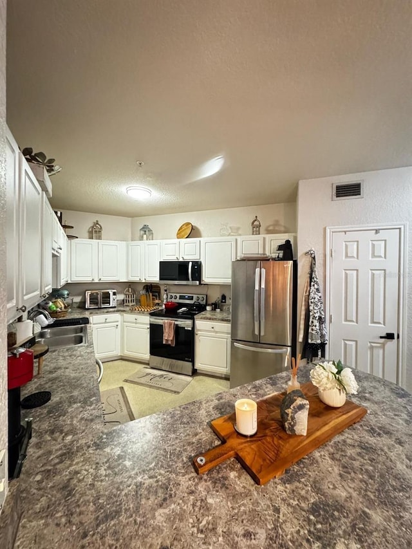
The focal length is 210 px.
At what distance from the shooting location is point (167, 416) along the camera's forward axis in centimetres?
105

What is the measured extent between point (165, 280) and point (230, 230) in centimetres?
147

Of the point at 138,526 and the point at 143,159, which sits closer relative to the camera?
the point at 138,526

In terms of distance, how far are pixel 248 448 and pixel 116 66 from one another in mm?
1957

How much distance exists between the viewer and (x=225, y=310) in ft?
12.4

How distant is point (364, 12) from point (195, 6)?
73 cm

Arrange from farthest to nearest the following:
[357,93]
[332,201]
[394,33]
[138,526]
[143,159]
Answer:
[332,201]
[143,159]
[357,93]
[394,33]
[138,526]

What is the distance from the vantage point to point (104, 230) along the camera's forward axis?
4375mm

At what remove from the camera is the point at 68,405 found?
1211 millimetres

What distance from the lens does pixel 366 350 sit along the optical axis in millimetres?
2391

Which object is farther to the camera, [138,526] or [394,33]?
[394,33]

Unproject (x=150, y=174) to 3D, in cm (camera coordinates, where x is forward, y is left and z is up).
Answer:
(245, 63, 114)

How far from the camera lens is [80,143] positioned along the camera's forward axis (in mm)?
1854

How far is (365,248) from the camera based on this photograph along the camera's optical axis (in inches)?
93.5

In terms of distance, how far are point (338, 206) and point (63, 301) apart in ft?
13.6

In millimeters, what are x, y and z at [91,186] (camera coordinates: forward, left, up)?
(2787, 1492, 1145)

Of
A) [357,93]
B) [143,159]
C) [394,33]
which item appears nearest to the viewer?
[394,33]

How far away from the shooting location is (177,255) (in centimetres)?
385

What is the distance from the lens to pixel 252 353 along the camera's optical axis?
2828 millimetres

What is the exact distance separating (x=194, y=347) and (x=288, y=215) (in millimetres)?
2600

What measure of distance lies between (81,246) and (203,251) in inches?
85.4

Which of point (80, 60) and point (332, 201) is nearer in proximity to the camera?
point (80, 60)

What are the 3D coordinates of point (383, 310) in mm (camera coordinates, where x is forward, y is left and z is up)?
(2326, -1929, -391)
